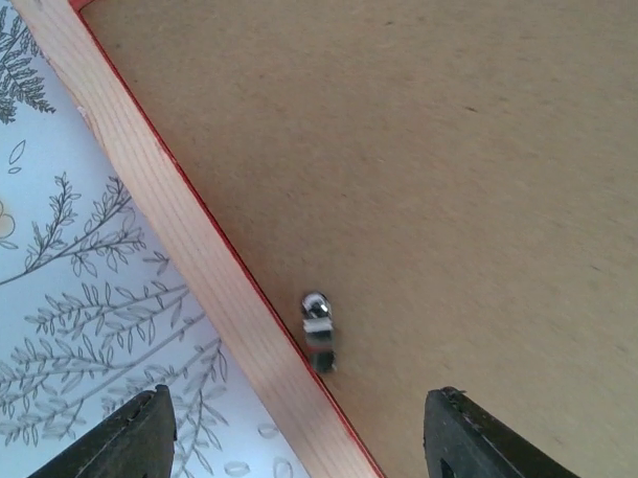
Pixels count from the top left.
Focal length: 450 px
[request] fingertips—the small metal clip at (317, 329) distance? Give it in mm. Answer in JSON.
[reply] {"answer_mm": 36}
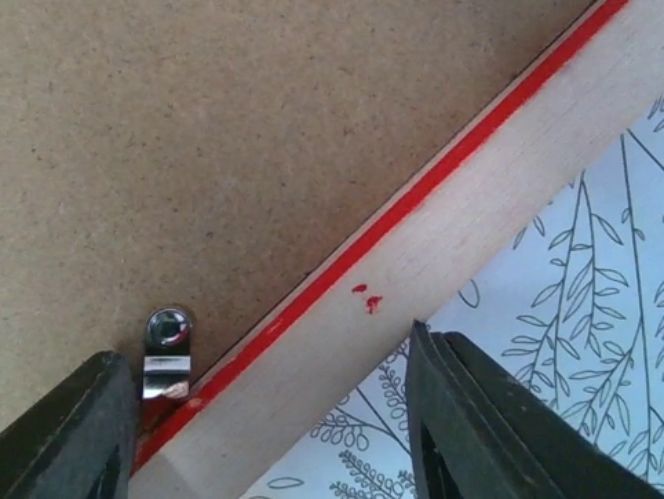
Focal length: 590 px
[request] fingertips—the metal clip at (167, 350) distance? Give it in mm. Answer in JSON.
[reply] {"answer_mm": 18}
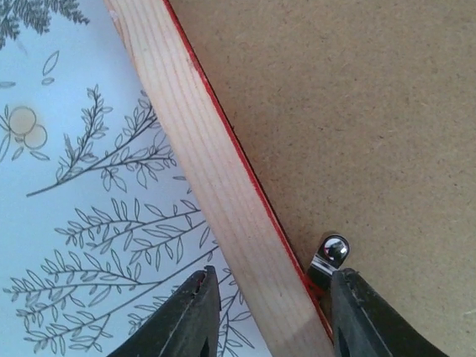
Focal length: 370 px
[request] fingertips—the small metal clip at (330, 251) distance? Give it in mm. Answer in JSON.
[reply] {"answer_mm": 19}
